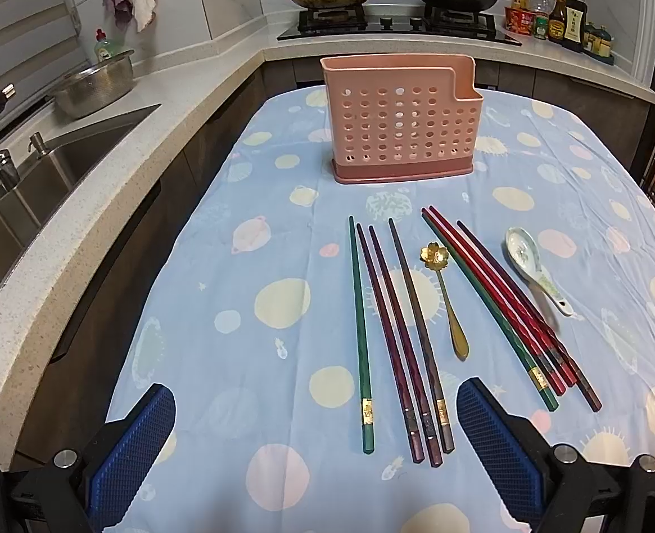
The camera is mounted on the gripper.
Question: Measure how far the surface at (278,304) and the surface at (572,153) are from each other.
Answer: approximately 530 mm

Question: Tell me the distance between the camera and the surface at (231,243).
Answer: approximately 361 mm

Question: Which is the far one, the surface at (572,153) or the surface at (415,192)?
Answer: the surface at (572,153)

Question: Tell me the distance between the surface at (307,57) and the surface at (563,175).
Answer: approximately 738 mm

